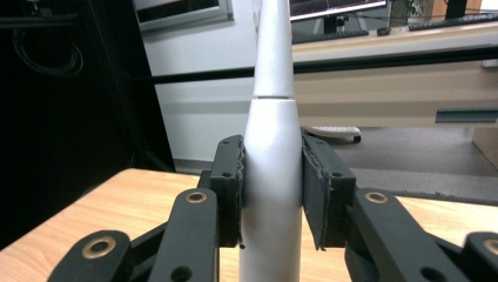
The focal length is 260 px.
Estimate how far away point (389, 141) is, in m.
1.599
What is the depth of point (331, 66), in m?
0.947
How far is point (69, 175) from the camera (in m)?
1.272
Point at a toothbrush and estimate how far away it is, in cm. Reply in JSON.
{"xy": [270, 176], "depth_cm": 9.5}
